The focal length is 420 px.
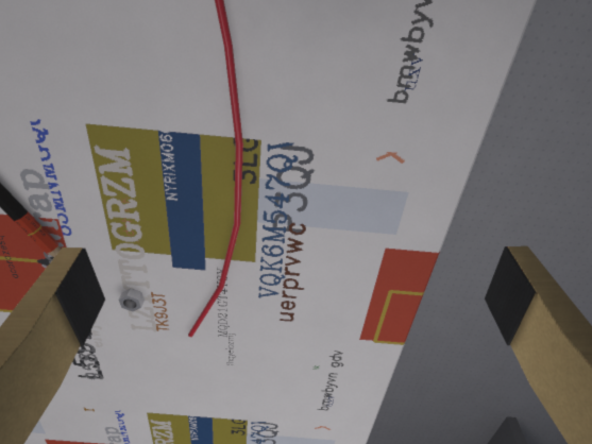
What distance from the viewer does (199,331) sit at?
361 millimetres

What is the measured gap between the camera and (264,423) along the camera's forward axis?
0.447 meters

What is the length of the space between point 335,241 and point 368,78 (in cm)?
11.7

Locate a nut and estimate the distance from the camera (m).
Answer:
[129,297], 0.325 m

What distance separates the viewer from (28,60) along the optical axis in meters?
0.227

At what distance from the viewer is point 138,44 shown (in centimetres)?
22.0

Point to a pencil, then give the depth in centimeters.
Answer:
(2, 197), 27.1 centimeters

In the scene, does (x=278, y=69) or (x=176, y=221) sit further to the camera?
(x=176, y=221)

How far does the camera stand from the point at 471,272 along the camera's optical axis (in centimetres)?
127.3

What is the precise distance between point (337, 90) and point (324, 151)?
0.126 feet

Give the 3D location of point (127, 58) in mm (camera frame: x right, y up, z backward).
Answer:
(-93, 90, -225)

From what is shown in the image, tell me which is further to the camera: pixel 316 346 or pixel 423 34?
pixel 316 346

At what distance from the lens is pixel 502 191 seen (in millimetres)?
1101

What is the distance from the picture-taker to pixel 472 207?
1.133m

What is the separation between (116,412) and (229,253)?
0.269m

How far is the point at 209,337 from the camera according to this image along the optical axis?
365 millimetres

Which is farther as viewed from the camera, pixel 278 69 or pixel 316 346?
pixel 316 346

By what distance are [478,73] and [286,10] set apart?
10.9 centimetres

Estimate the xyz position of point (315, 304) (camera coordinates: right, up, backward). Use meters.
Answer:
(0.015, -0.066, -0.337)
